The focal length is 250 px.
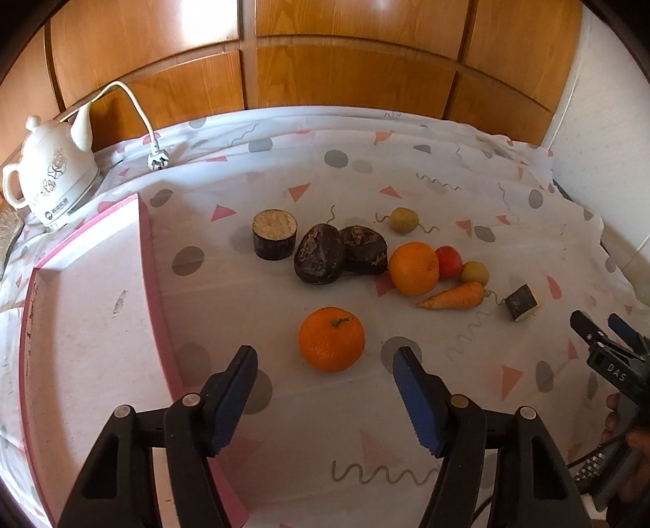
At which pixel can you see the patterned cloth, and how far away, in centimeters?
(326, 169), 29.0 centimeters

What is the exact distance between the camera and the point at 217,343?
0.152 meters

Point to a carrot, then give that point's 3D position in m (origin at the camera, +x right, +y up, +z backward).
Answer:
[451, 296], at (0.099, -0.024, -0.178)

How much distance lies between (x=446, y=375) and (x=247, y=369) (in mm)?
134

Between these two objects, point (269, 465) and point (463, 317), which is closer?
point (269, 465)

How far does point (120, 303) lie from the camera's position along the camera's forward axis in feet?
0.522

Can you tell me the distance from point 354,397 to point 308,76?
1.454ft

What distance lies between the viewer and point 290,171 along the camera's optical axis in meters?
0.283

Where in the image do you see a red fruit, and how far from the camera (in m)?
(448, 261), 0.192 m

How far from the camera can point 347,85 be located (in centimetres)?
35.7

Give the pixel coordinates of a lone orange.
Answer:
(331, 338)

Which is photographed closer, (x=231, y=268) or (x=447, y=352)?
(x=447, y=352)

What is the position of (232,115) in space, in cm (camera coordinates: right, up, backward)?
(-14.9, 24.5, -34.2)

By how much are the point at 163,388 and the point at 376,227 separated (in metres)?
0.223

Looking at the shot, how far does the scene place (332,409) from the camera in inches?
5.21

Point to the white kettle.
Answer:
(51,177)

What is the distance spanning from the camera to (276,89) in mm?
343

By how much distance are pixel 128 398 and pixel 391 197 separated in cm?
30.8

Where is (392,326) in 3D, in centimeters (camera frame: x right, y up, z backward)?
(4.8, -4.4, -17.1)

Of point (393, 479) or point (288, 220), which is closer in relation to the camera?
point (393, 479)

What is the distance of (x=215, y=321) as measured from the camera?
162 mm

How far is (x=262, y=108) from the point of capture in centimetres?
36.6

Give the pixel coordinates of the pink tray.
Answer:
(96, 284)
